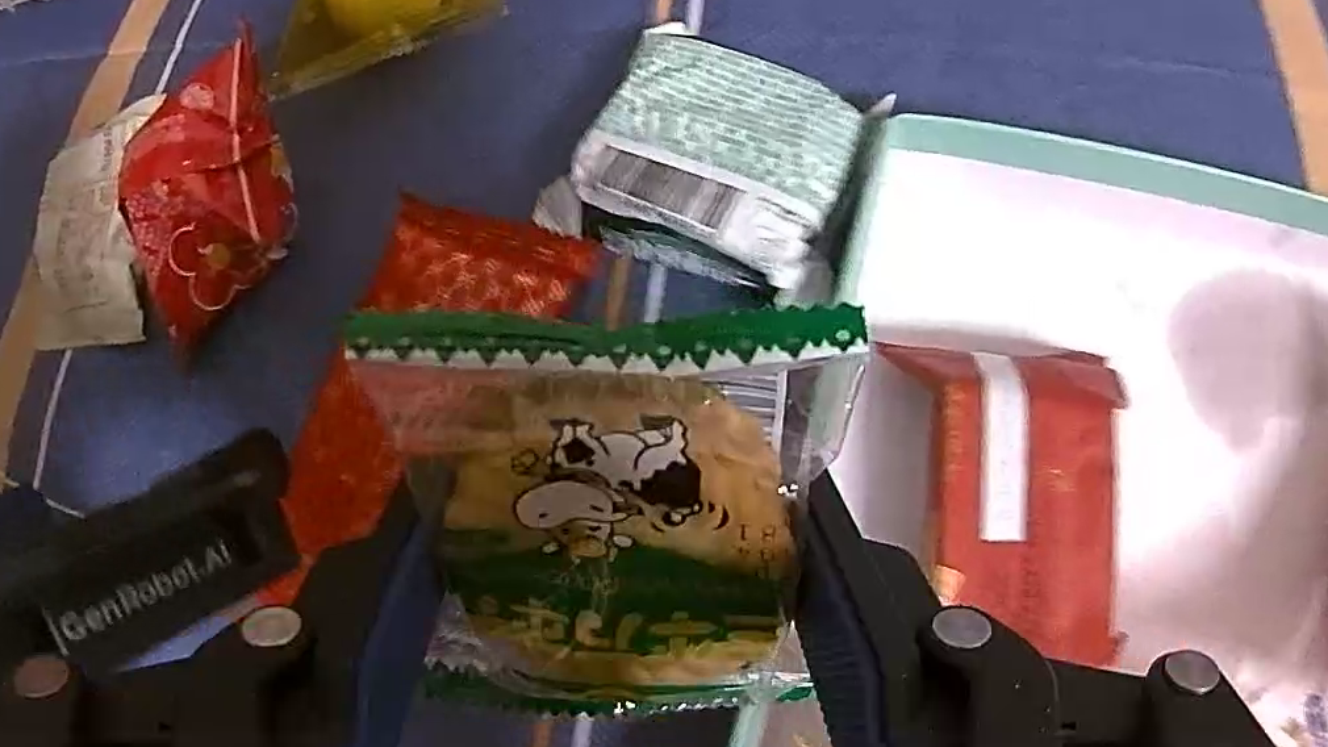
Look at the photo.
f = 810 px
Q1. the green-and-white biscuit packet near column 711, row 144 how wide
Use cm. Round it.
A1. Around 6 cm

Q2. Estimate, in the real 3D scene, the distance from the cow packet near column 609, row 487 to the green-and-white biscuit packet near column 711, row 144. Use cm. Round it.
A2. Around 11 cm

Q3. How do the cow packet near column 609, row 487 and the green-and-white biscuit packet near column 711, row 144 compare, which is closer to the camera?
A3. The cow packet

